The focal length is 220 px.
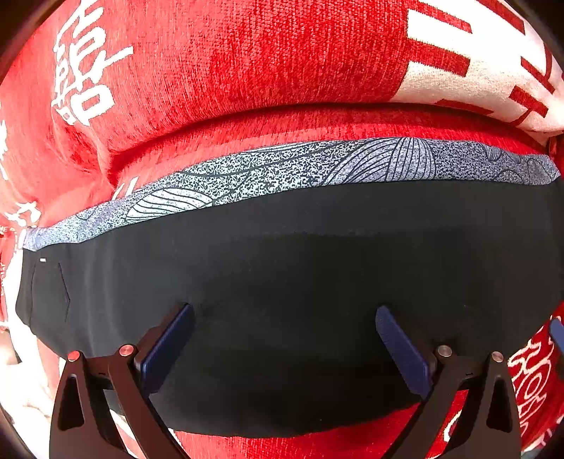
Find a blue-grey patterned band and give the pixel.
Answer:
(282, 169)

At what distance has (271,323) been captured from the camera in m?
0.107

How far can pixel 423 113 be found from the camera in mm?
134

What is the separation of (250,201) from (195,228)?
1.56 inches

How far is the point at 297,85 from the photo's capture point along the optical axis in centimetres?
11.1

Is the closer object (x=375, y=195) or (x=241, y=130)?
(x=375, y=195)

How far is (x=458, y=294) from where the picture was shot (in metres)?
0.089

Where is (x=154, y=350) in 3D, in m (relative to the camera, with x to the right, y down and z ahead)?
(-0.051, 0.043, 0.068)

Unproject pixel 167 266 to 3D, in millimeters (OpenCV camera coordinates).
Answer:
(-76, 16, 128)

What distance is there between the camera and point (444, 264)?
3.77 inches

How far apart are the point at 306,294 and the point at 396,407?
0.084 m

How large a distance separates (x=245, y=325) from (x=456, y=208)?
14.1cm

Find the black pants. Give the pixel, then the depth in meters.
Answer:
[300, 282], 0.110 meters

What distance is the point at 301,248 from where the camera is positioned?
114 mm

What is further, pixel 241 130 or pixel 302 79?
pixel 241 130

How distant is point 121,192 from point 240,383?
239 millimetres

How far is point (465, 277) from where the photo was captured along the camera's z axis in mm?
91

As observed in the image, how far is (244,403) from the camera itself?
0.095 meters
